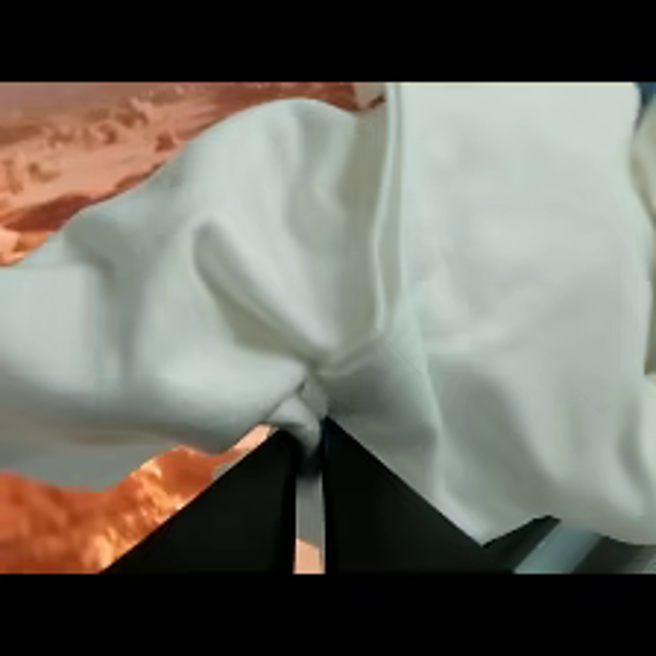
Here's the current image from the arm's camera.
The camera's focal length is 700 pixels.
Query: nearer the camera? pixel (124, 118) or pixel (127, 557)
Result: pixel (127, 557)
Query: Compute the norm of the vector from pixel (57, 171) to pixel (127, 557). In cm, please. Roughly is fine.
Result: 52
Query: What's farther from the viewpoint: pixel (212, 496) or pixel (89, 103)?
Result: pixel (89, 103)
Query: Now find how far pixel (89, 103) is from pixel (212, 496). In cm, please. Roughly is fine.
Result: 55
